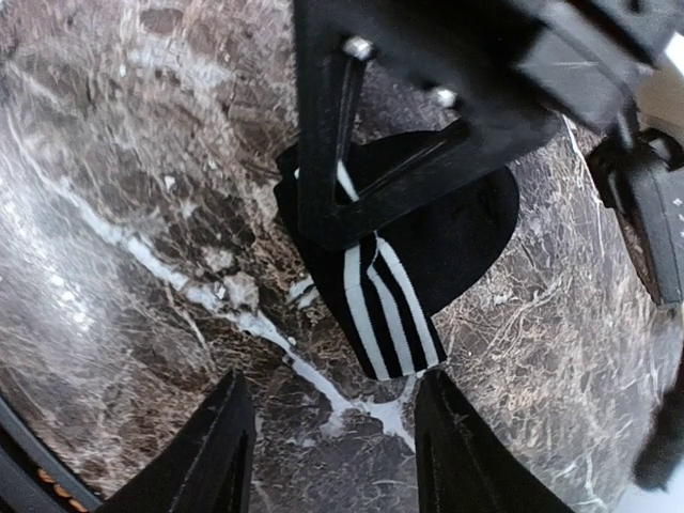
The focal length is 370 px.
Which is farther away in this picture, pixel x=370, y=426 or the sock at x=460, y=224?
The sock at x=460, y=224.

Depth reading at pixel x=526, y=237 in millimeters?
202 mm.

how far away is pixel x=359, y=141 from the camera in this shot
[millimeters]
162 mm.

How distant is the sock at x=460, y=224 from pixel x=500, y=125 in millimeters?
108 mm.

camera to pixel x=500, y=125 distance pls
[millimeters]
71 mm.

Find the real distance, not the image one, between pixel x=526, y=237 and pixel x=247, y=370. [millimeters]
174 mm.

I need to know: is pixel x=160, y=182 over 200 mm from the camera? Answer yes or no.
No.

